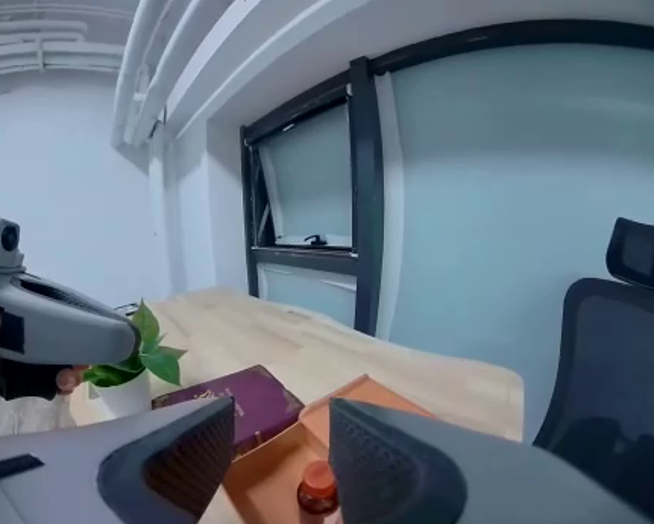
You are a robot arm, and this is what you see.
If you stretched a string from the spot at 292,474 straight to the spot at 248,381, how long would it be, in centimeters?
18.3
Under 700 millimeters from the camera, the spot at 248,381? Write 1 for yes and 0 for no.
1
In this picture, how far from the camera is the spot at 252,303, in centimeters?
96.0
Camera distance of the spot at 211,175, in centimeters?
132.2
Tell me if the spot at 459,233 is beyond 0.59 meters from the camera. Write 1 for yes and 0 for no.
1
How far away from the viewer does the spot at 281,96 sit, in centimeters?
111.5
